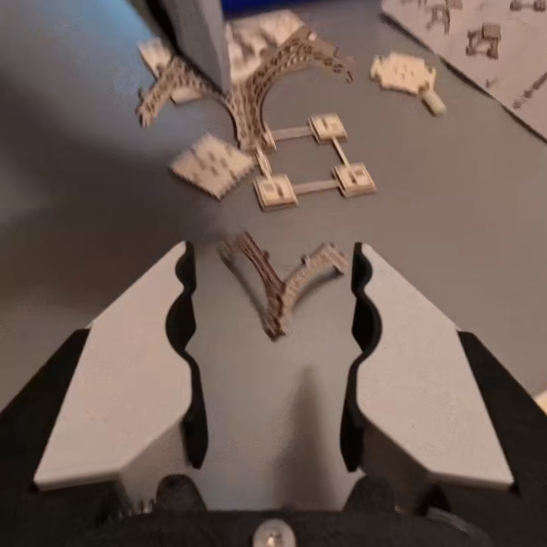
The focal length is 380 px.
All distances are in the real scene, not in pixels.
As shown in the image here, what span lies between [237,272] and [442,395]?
0.559 ft

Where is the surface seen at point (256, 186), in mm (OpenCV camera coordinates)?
(-13, -61, 269)

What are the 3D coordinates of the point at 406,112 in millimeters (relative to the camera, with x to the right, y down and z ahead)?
(114, -138, 328)

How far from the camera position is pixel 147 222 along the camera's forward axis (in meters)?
0.25

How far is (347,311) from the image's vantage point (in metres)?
0.22

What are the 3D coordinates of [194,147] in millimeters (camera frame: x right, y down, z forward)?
(-61, -97, 293)

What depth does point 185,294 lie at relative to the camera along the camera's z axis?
0.344 feet

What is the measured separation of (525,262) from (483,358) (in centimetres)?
20.2

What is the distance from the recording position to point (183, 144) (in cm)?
29.5

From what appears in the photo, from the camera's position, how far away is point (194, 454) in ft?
0.25

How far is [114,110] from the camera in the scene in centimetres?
31.5

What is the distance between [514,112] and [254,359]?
12.18 inches

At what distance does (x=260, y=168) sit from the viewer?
28.2 centimetres

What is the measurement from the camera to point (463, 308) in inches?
8.88

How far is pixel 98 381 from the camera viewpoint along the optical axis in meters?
0.08
